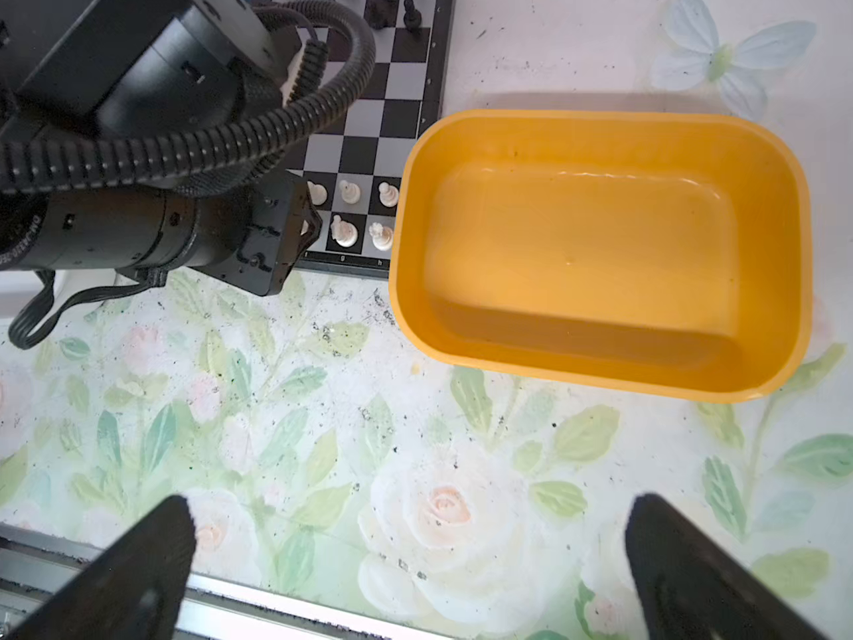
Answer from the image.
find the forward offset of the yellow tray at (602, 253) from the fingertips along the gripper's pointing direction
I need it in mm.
Approximately 241 mm.
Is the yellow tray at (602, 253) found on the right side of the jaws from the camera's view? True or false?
true
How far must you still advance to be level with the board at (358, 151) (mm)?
Something like 317 mm.
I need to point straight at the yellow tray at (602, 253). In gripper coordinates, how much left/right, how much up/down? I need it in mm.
It's 148 mm to the right and 58 mm down in the gripper's frame.
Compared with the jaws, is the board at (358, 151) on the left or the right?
Left, I think.
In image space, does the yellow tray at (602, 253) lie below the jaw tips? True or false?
False.
